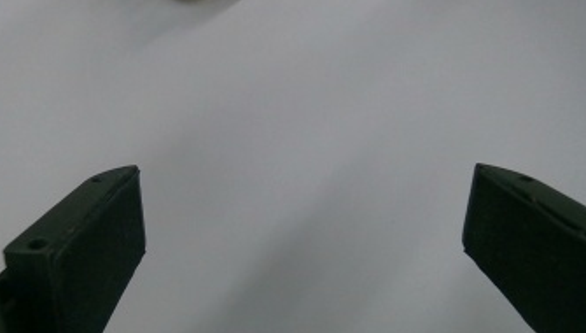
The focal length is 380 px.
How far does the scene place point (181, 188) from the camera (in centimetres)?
17.4

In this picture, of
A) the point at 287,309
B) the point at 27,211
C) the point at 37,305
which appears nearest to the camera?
the point at 37,305

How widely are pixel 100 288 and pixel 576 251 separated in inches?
3.43

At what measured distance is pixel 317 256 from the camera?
6.11 inches

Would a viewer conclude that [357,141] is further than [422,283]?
Yes

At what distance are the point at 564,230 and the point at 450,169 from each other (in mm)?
102

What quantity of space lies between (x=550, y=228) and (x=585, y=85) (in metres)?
0.15

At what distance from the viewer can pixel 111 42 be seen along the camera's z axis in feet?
0.74

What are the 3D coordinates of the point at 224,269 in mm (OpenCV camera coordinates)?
(-28, 42, 155)

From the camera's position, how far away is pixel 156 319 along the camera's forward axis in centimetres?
14.6

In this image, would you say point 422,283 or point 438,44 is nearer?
point 422,283

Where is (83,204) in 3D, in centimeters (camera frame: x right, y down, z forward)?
(-4.2, 0.8, 7.3)

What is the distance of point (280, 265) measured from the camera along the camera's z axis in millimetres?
154

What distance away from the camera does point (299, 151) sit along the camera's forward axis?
0.590ft

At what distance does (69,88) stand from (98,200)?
0.17 metres

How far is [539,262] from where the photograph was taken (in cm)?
7.7

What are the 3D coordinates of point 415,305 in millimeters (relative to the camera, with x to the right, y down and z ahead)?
(45, 51, 145)

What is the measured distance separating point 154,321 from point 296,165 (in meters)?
0.09

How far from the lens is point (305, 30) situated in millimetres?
219

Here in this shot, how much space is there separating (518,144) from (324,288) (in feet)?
0.35

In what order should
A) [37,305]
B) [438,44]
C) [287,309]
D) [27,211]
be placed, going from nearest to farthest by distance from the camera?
[37,305] → [287,309] → [27,211] → [438,44]

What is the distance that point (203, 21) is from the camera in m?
0.23

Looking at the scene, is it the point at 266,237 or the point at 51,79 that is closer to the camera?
the point at 266,237
